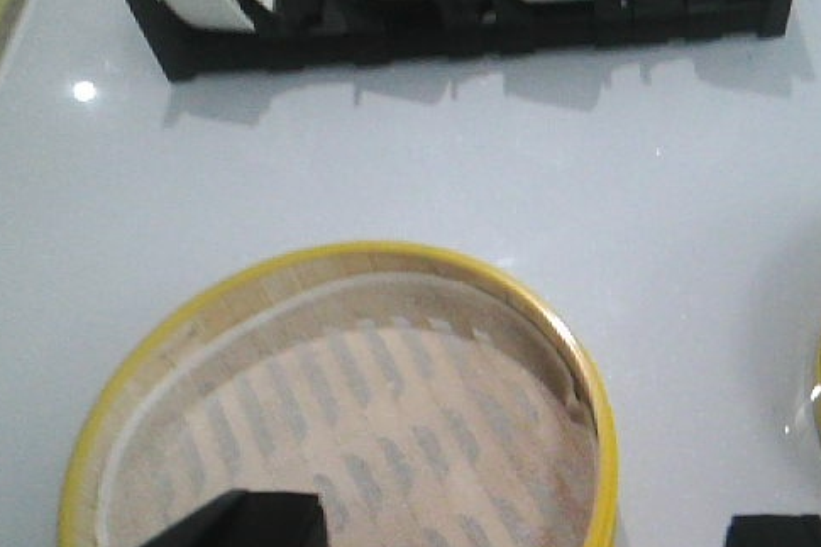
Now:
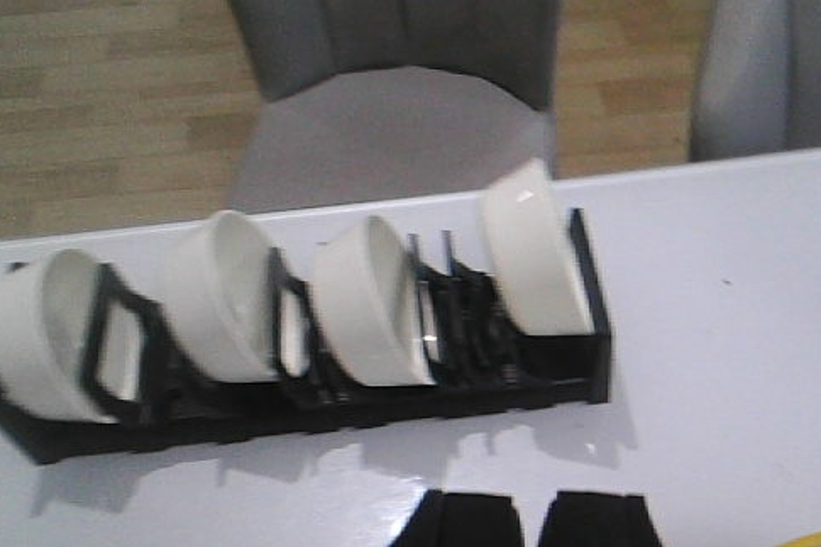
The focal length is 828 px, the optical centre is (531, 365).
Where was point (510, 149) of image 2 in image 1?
out of view
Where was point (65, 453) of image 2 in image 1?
[198, 68]
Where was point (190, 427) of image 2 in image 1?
[326, 45]
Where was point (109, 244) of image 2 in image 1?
out of view
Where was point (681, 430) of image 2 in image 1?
out of view
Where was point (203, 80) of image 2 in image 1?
out of view
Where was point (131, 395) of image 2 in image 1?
[270, 5]
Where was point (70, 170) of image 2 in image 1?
out of view
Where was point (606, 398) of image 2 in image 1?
[781, 32]
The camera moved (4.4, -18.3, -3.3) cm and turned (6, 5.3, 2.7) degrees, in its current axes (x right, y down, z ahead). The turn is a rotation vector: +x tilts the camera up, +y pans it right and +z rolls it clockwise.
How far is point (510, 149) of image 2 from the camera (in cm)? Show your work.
Match in image 1: out of view, so can't triangulate
Depth by eye ≈ 120.4 cm
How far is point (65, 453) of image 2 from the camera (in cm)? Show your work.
Match in image 1: (198, 68)
Lens distortion: small
Corrected for the turn = (198, 68) rotated by (-6, -5.3, -2.7) degrees = (105, 170)
Parallax in y = 170 - 453 = -283 px
Pixels from centre = 170 - 365 = -195 px
Depth = (focal length * move down - pixels from centre * move ahead) / parallax = (828 * (-18.3) - (-195) * (-3.3)) / (-283) = (-15152.4 - 643.5) / (-283) = -15795.9 / (-283) = 55.8 cm
